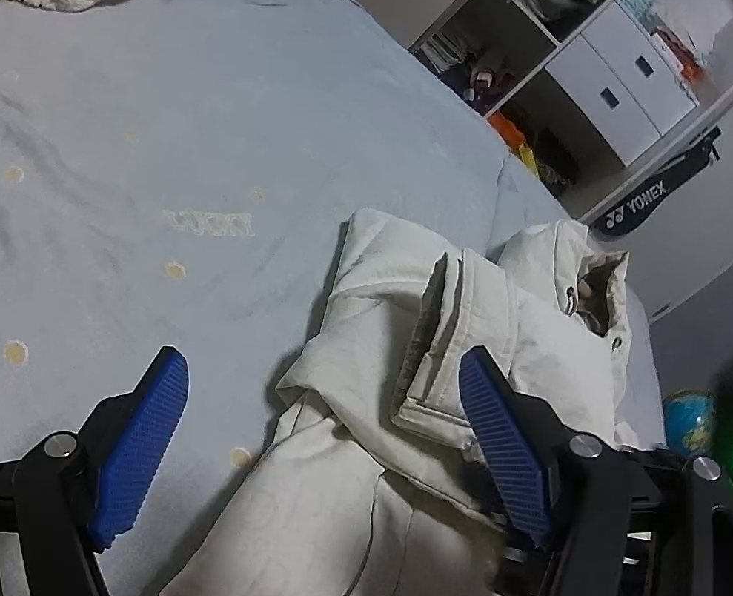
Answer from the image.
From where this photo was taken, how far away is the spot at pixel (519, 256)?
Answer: It's about 530mm away.
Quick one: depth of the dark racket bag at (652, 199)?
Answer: Around 1829mm.
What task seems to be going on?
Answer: The gripper seems to be handling or folding a pale garment on a bed.
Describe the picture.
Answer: A gripper with blue ribbed pads reaches over a bunched, off-white garment on a pale blue-grey bed, with white shelves and drawers and a dark Yonex bag in the background.
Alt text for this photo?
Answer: Blue-padded gripper over a partly folded off-white garment on a bed.
